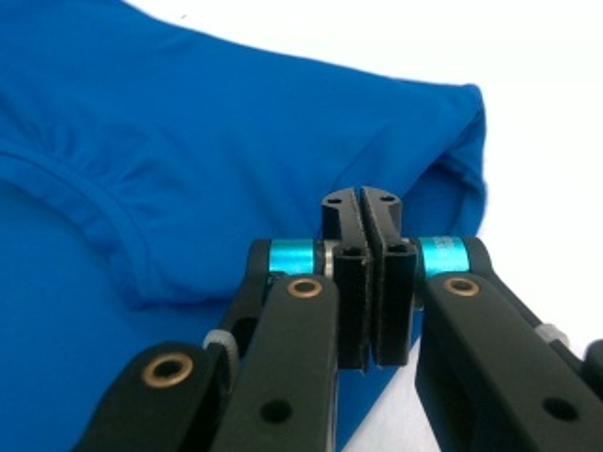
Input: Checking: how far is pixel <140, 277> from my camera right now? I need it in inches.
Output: 6.2 inches
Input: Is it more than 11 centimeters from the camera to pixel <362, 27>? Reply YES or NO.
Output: YES
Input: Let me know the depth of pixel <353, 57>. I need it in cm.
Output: 22.8 centimeters
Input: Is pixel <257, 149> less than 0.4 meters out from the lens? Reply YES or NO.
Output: YES
